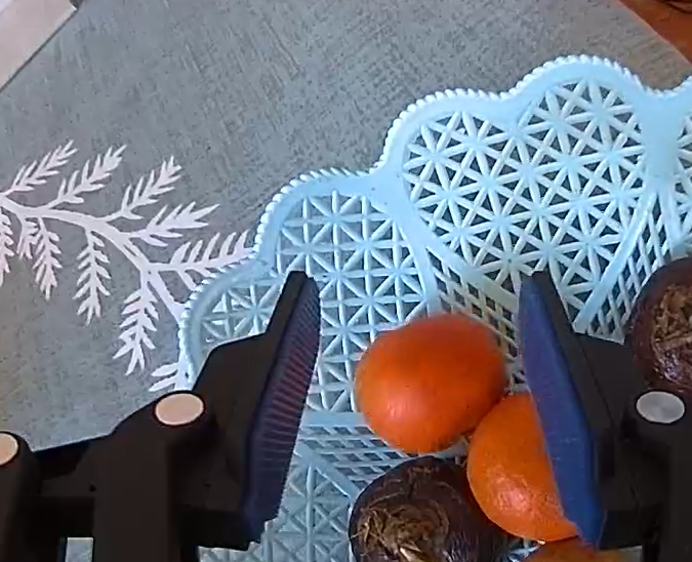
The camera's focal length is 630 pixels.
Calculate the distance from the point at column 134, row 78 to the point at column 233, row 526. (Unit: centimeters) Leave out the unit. 28.2
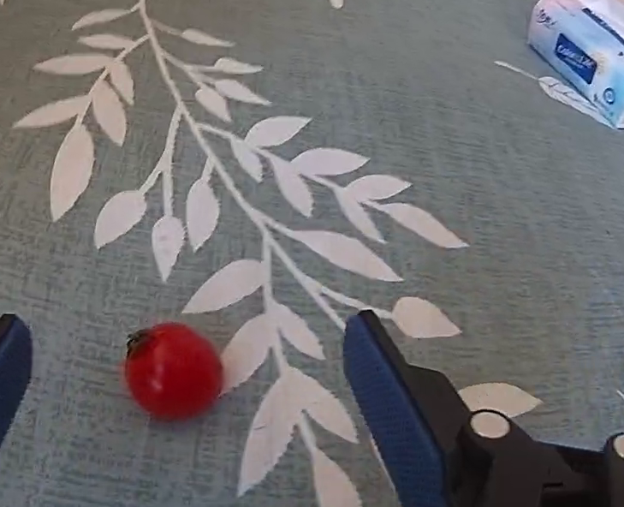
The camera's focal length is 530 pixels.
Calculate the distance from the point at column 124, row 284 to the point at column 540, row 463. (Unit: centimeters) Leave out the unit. 14.8
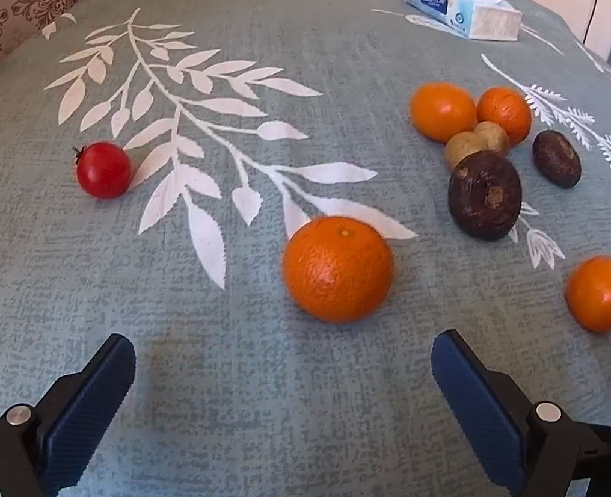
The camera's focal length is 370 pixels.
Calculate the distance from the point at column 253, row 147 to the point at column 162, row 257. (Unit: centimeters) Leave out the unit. 8.1
